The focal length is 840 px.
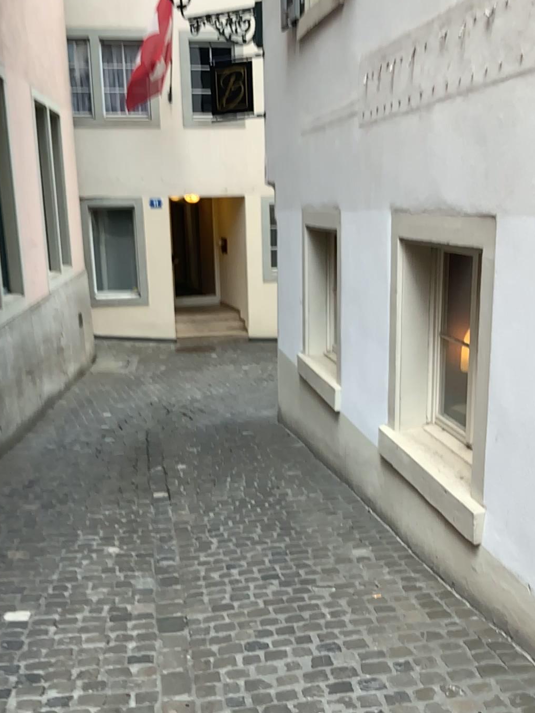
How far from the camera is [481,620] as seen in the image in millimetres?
3229

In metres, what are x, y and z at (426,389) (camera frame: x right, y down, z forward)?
(0.85, 0.18, 4.49)

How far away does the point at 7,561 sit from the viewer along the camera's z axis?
414 cm

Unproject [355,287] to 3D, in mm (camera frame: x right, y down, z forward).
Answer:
(506, -395, 4813)

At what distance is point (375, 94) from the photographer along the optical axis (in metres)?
4.51

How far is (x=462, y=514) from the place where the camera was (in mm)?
3544

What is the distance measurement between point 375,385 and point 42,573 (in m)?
1.98

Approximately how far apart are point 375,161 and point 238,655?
8.89 ft

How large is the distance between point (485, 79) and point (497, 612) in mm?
2023

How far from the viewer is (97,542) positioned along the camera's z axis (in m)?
4.43

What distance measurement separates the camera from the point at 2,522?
4749 millimetres

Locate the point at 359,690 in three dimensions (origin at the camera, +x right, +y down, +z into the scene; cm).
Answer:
(31, 112, 274)

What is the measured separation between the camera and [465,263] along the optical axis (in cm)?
446

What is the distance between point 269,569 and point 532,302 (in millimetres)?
1831

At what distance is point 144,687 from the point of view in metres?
2.85

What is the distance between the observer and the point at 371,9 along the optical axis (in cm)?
458
